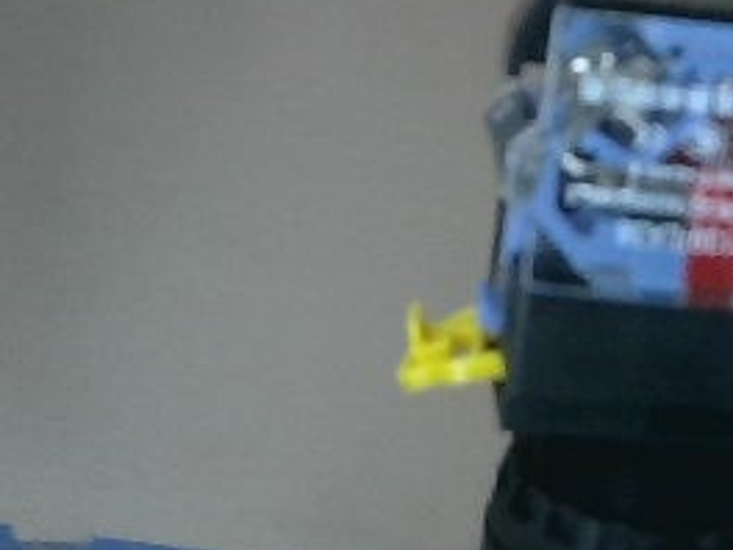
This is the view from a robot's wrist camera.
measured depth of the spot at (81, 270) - 0.255 m
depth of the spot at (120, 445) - 0.262 m
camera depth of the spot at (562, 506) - 0.119 m
